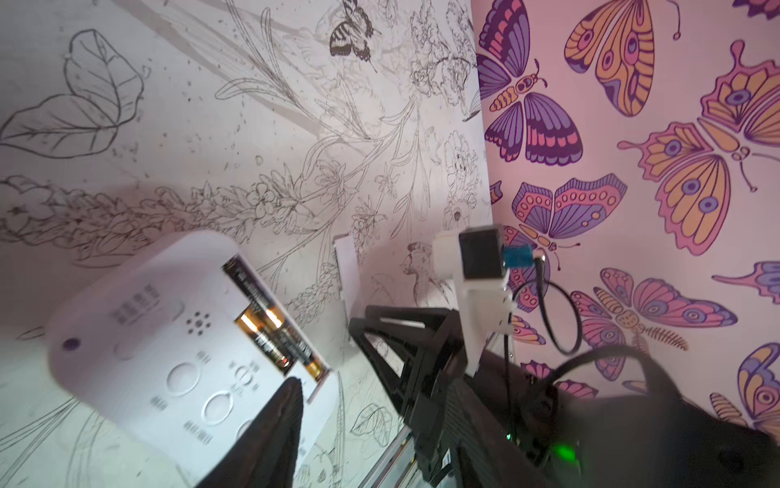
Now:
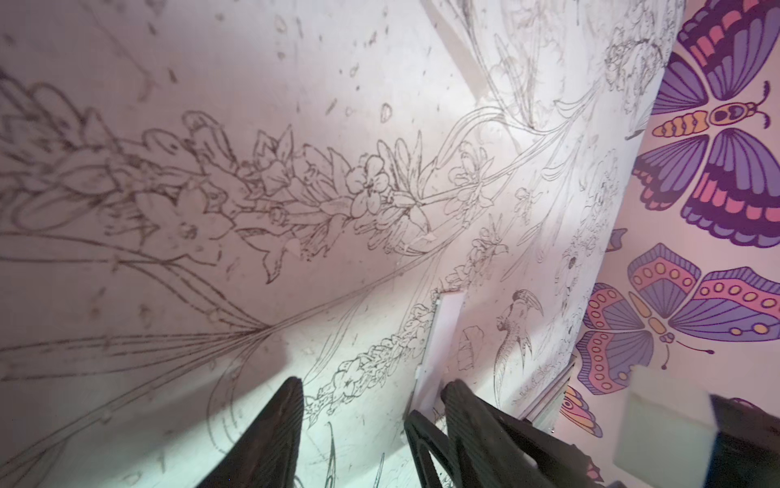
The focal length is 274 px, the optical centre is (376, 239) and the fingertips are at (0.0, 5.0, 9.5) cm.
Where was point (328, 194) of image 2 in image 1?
[238, 209]
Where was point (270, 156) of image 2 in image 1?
[201, 198]
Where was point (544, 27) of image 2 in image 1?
[349, 83]
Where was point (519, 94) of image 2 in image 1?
[348, 123]
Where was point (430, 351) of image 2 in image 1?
[344, 290]
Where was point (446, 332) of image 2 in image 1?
[350, 273]
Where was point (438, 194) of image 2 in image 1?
[312, 193]
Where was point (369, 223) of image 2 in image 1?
[269, 219]
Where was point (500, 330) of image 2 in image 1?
[408, 274]
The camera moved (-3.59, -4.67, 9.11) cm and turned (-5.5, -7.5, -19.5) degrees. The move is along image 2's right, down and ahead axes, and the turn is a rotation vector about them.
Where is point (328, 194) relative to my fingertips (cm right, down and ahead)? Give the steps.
Same point in image 1: (238, 209)
Lens distortion: small
Without the rotation = (238, 209) rotated by (5.5, 7.5, 19.5) degrees = (299, 147)
Parallax in y = 147 − 194 = -47 px
Pixels from centre = 147 − 239 = -92 px
Depth = (focal length × move down − pixels from centre × move ahead) ÷ parallax = (274 × (-4.67) − (-92) × 9.11) ÷ (-47) = (-1279.58 − (-838.12)) ÷ (-47) = -441.46 ÷ (-47) = 9.4 cm
Right of the camera = (x − centre x) × depth ÷ focal length = (328 − 376) × 9.4 ÷ 274 = -1.6 cm
Down from the camera = (y − centre y) × depth ÷ focal length = (194 − 239) × 9.4 ÷ 274 = -1.5 cm
Offset = (right, down, depth) − fingertips = (-1.6, -1.5, 9.4) − (0.0, 5.0, 9.5) = (-1.6, -6.5, -0.1) cm
Between the fingers? no
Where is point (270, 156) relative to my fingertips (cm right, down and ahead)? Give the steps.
Same point in image 1: (201, 198)
Lens distortion: small
Without the rotation = (201, 198) rotated by (5.5, 7.5, 19.5) degrees = (270, 126)
Parallax in y = 126 − 156 = -30 px
Pixels from centre = 126 − 239 = -113 px
Depth = (focal length × move down − pixels from centre × move ahead) ÷ parallax = (274 × (-4.67) − (-113) × 9.11) ÷ (-30) = (-1279.58 − (-1029.43)) ÷ (-30) = -250.15 ÷ (-30) = 8.3 cm
Right of the camera = (x − centre x) × depth ÷ focal length = (270 − 376) × 8.3 ÷ 274 = -3.2 cm
Down from the camera = (y − centre y) × depth ÷ focal length = (156 − 239) × 8.3 ÷ 274 = -2.5 cm
Offset = (right, down, depth) − fingertips = (-3.2, -2.5, 8.3) − (0.0, 5.0, 9.5) = (-3.2, -7.5, -1.2) cm
Between the fingers? no
